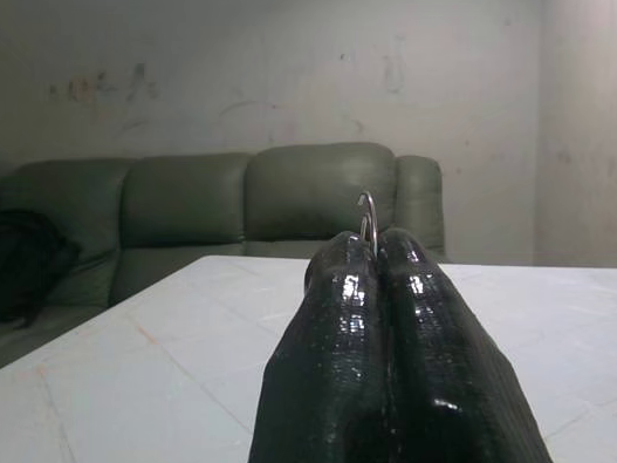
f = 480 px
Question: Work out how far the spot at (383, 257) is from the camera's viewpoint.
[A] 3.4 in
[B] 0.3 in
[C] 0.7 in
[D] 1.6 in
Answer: A

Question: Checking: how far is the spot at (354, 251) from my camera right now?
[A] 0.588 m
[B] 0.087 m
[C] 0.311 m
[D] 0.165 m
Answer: B

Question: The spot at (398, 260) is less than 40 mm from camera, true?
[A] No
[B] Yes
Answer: A

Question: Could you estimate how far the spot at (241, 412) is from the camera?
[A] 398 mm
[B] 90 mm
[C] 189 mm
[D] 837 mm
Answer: A

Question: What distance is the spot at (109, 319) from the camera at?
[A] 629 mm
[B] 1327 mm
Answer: A

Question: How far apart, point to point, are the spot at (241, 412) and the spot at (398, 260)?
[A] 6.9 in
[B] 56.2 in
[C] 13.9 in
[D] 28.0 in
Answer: C

